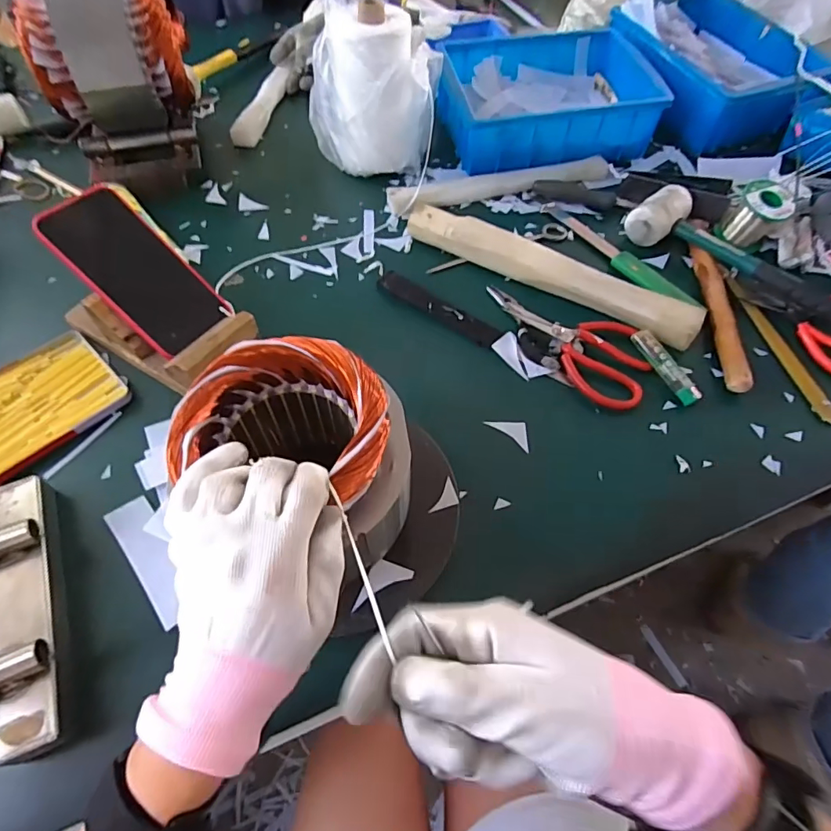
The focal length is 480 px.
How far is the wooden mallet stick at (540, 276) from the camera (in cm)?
52.8
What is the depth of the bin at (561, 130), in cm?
67.1
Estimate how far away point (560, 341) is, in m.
0.491
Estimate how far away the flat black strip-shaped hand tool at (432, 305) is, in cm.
52.1
